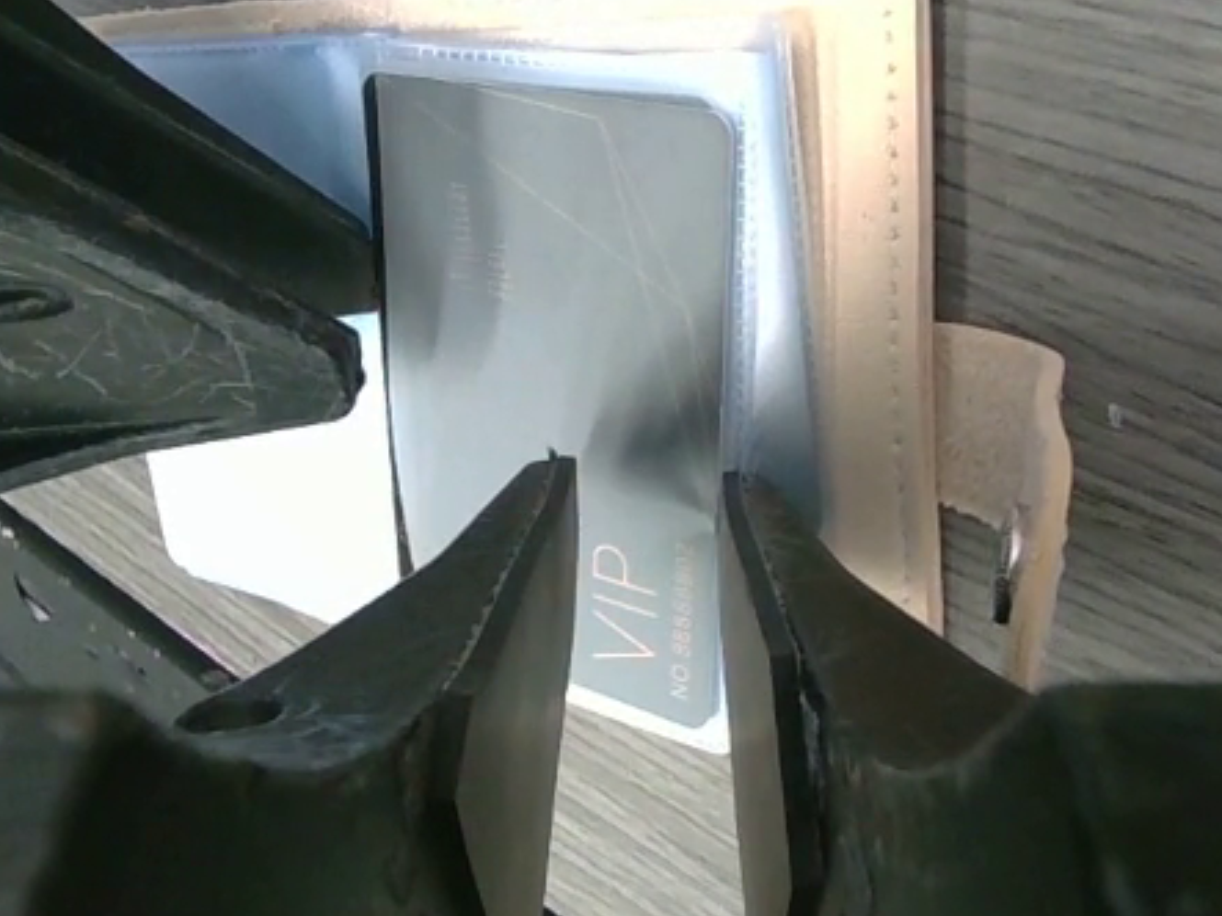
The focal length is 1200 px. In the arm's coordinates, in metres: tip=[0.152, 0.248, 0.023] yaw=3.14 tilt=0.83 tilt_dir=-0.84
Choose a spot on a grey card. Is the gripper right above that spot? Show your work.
Grey card: pixel (553, 191)
Going straight down, the gripper lands at: (663, 482)
Error right in the image ≈ -0.015 m
Error up in the image ≈ 0.037 m
Image right, in the arm's axes = (cos(yaw), sin(yaw)) = (cos(3.14), sin(3.14)) = (-1.000, 0.002)
Image up, in the arm's axes = (-sin(yaw), cos(yaw)) = (-0.002, -1.000)
Move = error right * image right + error up * image up = -0.015 * (-1.000, 0.002) + 0.037 * (-0.002, -1.000) = (0.015, -0.037) m
Goal = tip + move = (0.152, 0.248) + (0.015, -0.037) = (0.167, 0.211) m
Length of the move = sqrt(0.015^2 + (-0.037)^2) = 0.040 m
Lined up (within 0.02 m)? 0.040 >= 0.02, so no
